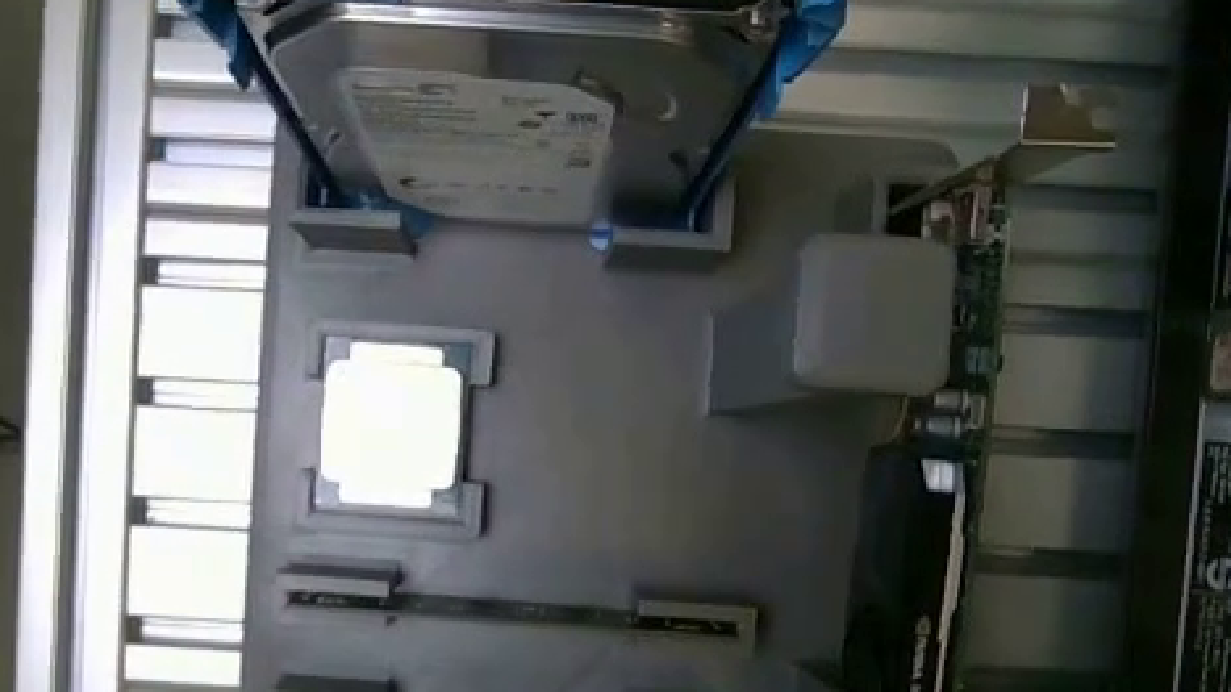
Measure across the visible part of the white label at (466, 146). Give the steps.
Real span ≈ 6.3 cm
Edges: (350, 136), (610, 160)
Span in pixels = √((610 − 350)² + (160 − 136)²) = 261 px
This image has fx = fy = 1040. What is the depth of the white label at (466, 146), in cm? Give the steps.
Depth = focal length × real span ÷ span in pixels = 1040 × 6.3 ÷ 261 = 25.1 cm
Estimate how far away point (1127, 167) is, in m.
0.328
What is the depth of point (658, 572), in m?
0.328
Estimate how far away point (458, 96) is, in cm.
21.7
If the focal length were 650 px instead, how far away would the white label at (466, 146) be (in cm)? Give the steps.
Depth = focal length × real span ÷ span in pixels = 650 × 6.3 ÷ 261 = 15.7 cm
